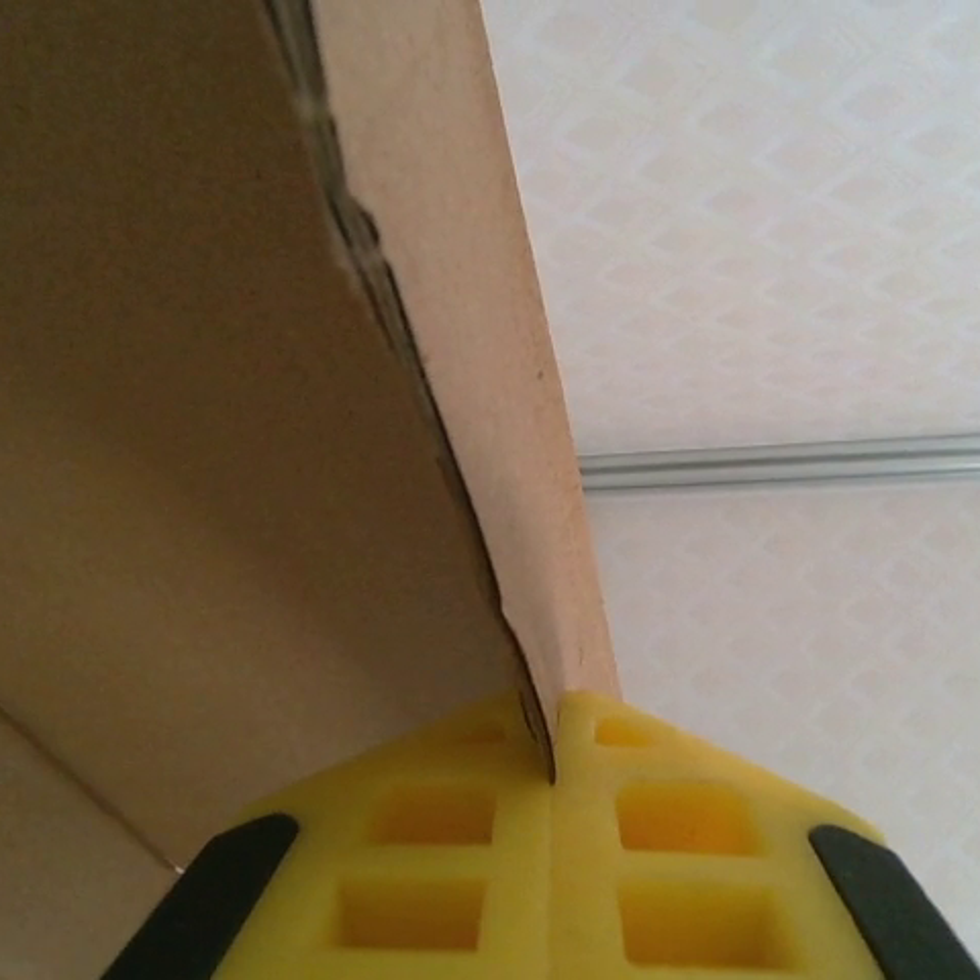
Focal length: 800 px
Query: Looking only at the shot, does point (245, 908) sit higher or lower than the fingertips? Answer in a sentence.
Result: Point (245, 908) is lower in the shot.
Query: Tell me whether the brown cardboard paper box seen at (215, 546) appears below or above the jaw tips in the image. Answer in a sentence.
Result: In the image, the brown cardboard paper box seen at (215, 546) is above the jaw tips.
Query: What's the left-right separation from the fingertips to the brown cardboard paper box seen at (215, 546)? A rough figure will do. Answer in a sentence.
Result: The TCP must translate sideways to align with the brown cardboard paper box, by 0.05 metres left.
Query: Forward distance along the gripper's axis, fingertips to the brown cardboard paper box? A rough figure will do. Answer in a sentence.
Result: Measured along the approach axis, the fingertips are short of the brown cardboard paper box by 0.04 metres.
